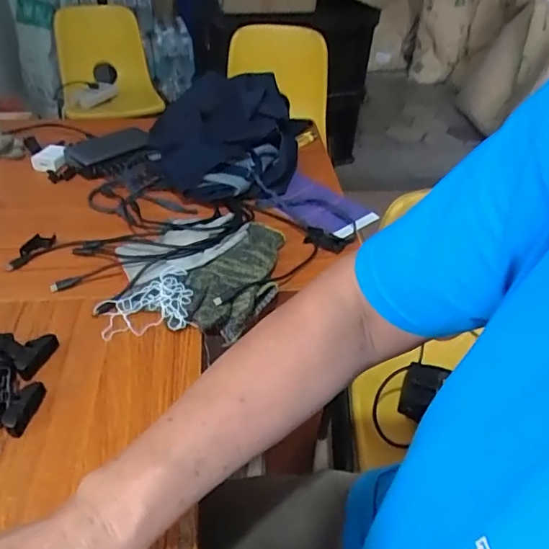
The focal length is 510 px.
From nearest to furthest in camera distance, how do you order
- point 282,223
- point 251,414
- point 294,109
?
point 251,414, point 282,223, point 294,109

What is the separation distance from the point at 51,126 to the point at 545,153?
2.754 ft

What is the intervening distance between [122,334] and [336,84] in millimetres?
1777

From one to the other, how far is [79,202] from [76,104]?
1.340 m

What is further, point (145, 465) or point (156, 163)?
point (156, 163)

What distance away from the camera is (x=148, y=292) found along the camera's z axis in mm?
541

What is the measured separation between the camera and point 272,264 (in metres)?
0.594

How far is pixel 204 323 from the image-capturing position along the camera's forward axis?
1.694 ft

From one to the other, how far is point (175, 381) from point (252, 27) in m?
1.475

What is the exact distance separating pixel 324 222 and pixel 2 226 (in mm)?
415

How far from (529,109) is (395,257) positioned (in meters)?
0.113

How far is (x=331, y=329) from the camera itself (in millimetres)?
356

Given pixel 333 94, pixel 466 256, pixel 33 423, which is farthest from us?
pixel 333 94

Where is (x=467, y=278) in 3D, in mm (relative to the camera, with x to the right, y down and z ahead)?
(110, 2, 292)

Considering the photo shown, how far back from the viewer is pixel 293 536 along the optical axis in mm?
463

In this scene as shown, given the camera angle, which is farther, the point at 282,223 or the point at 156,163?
the point at 156,163

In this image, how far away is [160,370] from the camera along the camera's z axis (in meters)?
0.486

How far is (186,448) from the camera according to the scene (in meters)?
0.302

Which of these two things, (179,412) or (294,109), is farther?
(294,109)

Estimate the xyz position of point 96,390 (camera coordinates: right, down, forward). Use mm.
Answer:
(-158, 103, 456)

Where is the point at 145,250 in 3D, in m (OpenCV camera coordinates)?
(-0.148, -0.028, 0.590)

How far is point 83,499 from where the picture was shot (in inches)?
11.13

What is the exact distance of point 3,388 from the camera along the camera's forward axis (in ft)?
1.422
